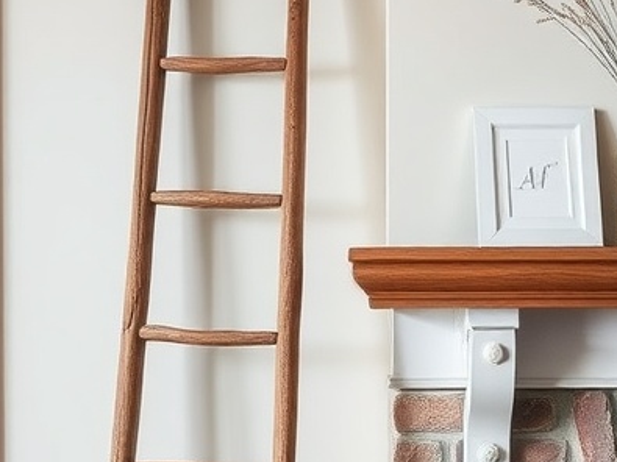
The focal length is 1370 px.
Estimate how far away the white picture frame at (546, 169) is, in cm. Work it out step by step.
Edge pixels: (538, 108), (538, 246)
True size ≈ 23.9 cm
Size in the image = 246 − 108 = 138 px
Distance from the camera = focal length × true size ÷ size in the image = 1370 × 23.9 ÷ 138 = 237.3 cm
